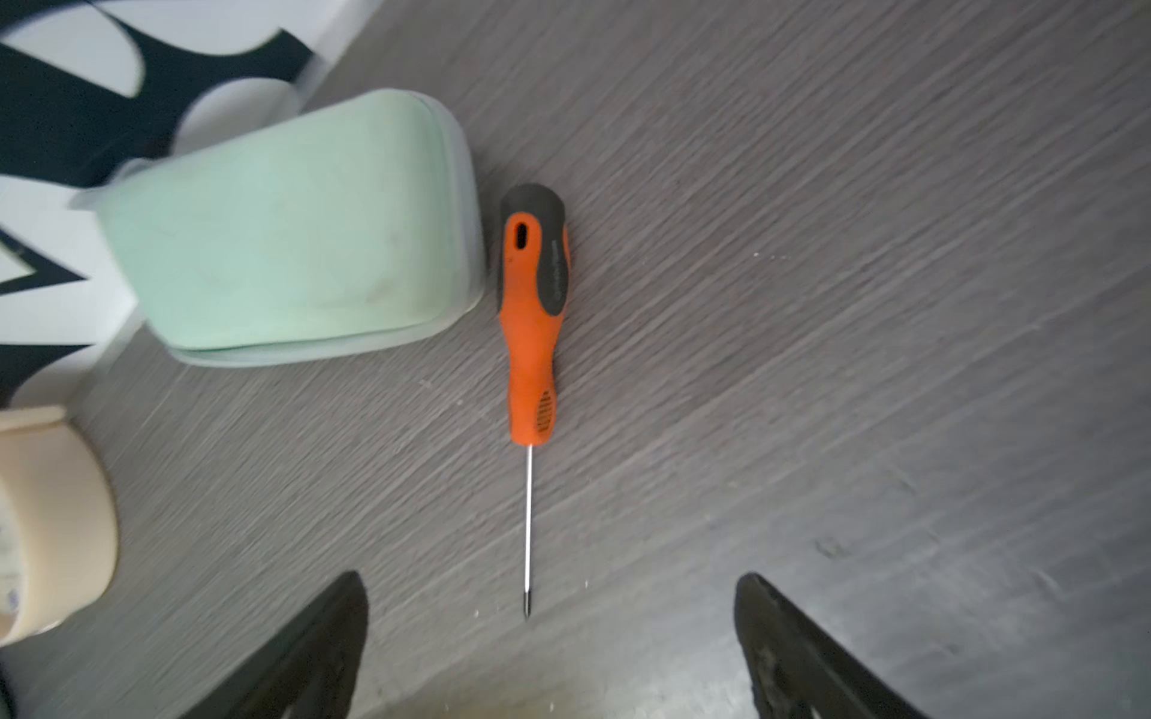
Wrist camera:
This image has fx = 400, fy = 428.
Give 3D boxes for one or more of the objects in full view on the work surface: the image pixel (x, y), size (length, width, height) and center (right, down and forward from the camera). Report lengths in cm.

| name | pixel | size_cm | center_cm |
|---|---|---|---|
| orange screwdriver | [535, 263] | [14.3, 2.2, 2.6] | [-1.3, 1.6, 15.0] |

